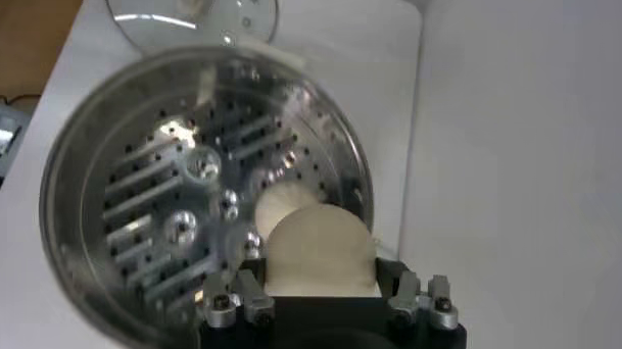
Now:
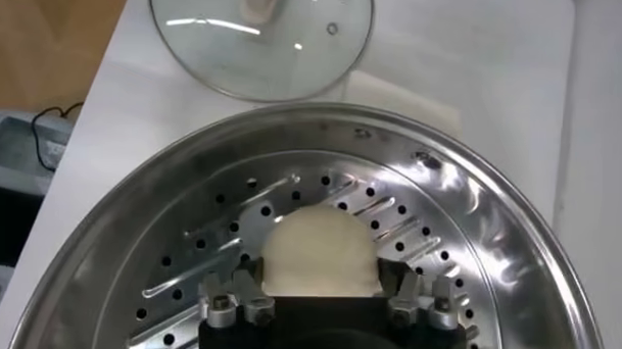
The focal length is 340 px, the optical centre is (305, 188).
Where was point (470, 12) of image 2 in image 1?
[349, 15]
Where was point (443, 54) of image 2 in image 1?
[330, 43]
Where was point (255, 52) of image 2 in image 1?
[190, 37]
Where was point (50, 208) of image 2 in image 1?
[31, 147]
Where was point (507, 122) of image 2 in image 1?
[376, 91]
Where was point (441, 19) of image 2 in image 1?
[328, 19]
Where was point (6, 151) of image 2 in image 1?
out of view
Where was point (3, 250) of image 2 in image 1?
out of view
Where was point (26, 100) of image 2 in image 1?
out of view
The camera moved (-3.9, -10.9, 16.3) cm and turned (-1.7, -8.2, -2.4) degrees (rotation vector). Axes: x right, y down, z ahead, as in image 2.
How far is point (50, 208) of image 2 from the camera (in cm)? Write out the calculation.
In image 1: (31, 147)
Lens distortion: small
Corrected for the turn = (31, 147) rotated by (1.7, 8.2, 2.4) degrees = (104, 132)
Parallax in y = 132 - 208 = -76 px
Pixels from centre = 132 - 188 = -56 px
Depth = (focal length * move down - pixels from centre * move ahead) / parallax = (340 * (-10.9) - (-56) * 16.3) / (-76) = (-3706 - (-912.8)) / (-76) = -2793.2 / (-76) = 36.8 cm
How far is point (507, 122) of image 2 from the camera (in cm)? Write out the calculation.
In image 1: (376, 91)
Lens distortion: small
Corrected for the turn = (376, 91) rotated by (1.7, 8.2, 2.4) degrees = (434, 80)
Parallax in x = 434 - 507 = -73 px
Pixels from centre = 434 - 305 = 129 px
Depth = (focal length * move right - pixels from centre * move ahead) / parallax = (340 * (-3.9) - 129 * 16.3) / (-73) = (-1326 - 2102.7) / (-73) = -3428.7 / (-73) = 47.0 cm
